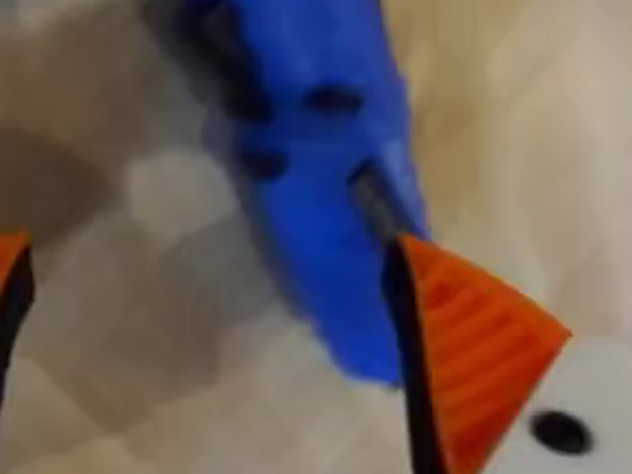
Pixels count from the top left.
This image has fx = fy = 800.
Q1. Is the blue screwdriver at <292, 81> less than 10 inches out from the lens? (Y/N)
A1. Y

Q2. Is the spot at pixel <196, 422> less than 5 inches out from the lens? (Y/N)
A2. N

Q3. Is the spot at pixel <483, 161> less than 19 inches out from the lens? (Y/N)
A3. Y

